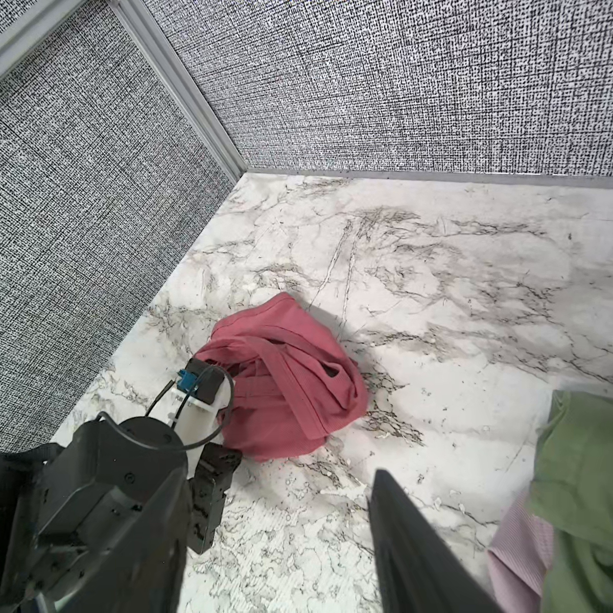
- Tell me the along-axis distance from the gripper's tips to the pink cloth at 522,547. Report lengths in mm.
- About 70 mm, forward only.
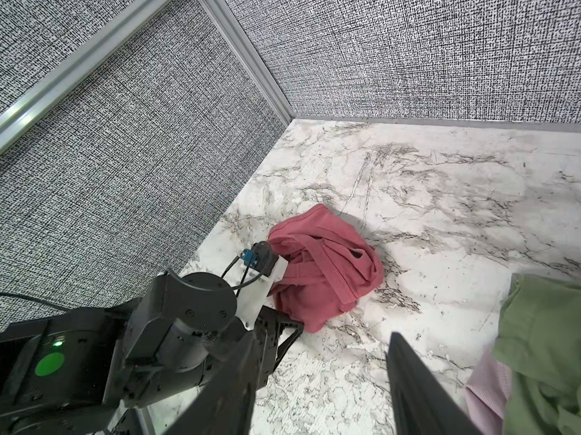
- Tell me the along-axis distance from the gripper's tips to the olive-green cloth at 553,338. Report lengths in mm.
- About 78 mm, forward only.
